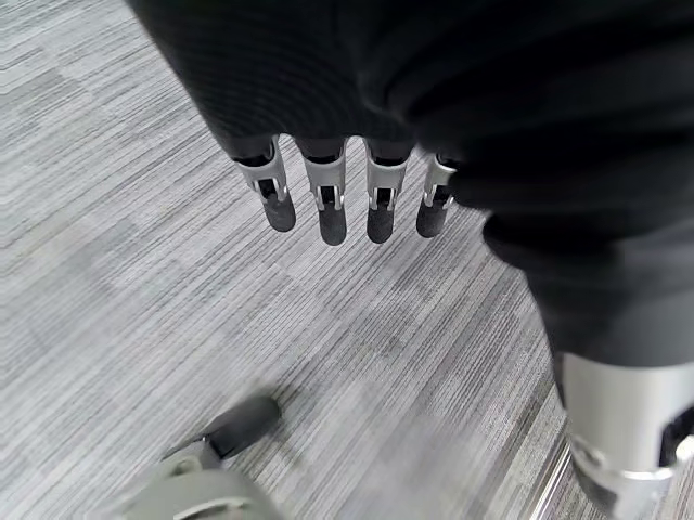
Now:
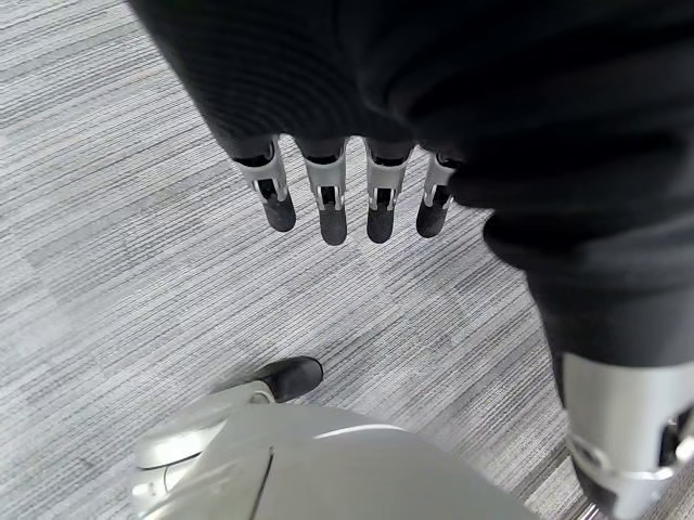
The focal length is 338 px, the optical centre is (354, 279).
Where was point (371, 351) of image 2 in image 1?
[324, 372]
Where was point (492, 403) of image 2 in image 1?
[452, 391]
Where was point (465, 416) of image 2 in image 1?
[430, 411]
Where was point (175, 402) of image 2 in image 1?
[125, 482]
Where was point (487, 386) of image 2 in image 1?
[443, 376]
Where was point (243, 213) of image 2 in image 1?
[157, 267]
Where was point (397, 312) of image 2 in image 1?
[341, 327]
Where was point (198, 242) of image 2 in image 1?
[114, 308]
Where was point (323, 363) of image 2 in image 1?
[277, 398]
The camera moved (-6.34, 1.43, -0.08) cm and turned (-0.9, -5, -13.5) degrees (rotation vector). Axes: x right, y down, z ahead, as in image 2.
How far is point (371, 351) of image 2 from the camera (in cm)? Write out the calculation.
Same point in image 1: (324, 372)
Lens distortion: small
Without the rotation = (324, 372) rotated by (0.9, 5, 13.5) degrees = (333, 360)
Parallax in x = 333 - 371 = -38 px
Pixels from centre = 333 - 354 = -21 px
Depth = (focal length × move right - pixels from centre × move ahead) / parallax = (338 × (-6.34) - (-21) × (-0.08)) / (-38) = (-2142.92 - 1.68) / (-38) = -2144.6 / (-38) = 56.4 cm
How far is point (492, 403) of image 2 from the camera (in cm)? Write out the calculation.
Same point in image 1: (452, 391)
Lens distortion: small
Without the rotation = (452, 391) rotated by (0.9, 5, 13.5) degrees = (455, 412)
Parallax in x = 455 - 492 = -37 px
Pixels from centre = 455 - 354 = 101 px
Depth = (focal length × move right - pixels from centre × move ahead) / parallax = (338 × (-6.34) - 101 × (-0.08)) / (-37) = (-2142.92 - (-8.08)) / (-37) = -2134.84 / (-37) = 57.7 cm
